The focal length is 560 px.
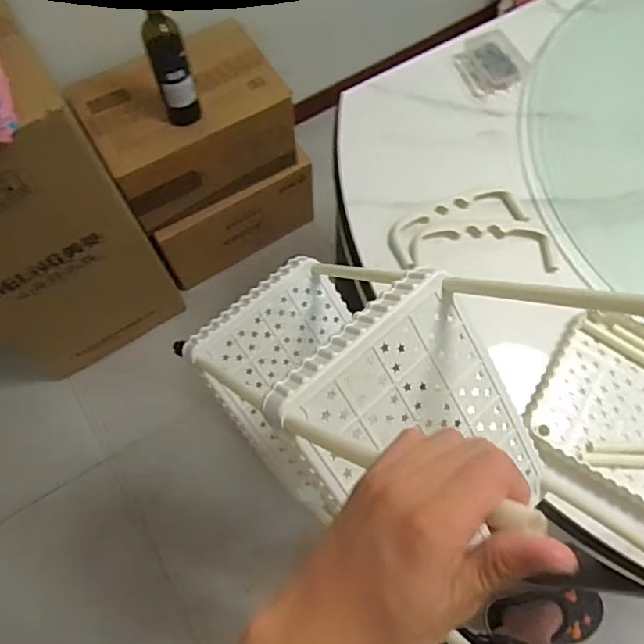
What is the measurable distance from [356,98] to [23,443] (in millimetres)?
1235

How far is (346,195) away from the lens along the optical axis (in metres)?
0.804

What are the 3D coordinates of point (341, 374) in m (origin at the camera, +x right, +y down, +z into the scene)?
(0.015, 0.041, 0.432)

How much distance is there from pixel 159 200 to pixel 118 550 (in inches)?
32.24

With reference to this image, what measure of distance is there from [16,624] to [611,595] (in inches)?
53.29

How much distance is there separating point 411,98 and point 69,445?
1.240 metres

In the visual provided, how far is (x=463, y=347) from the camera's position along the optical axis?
1.600 feet

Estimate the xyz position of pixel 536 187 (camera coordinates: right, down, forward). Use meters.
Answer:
(0.305, -0.192, 0.798)

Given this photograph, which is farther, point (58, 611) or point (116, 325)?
point (116, 325)

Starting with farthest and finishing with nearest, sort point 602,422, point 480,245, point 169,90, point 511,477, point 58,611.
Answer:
point 58,611 → point 169,90 → point 480,245 → point 602,422 → point 511,477

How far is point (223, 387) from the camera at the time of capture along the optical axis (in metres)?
0.639

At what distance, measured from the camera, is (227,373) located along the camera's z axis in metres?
0.638

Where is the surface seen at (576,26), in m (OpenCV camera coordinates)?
(0.412, -0.480, 0.909)

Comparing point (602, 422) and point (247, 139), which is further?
point (247, 139)

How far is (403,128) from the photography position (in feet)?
2.817

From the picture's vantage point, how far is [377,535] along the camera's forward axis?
0.241 m

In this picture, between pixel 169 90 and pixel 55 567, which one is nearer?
pixel 169 90

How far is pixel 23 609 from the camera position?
1257mm

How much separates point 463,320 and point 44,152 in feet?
3.297

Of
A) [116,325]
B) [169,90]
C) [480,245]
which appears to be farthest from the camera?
[116,325]

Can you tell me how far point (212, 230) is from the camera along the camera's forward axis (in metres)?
1.464

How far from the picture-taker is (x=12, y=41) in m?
1.093

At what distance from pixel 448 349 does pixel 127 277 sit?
1114mm
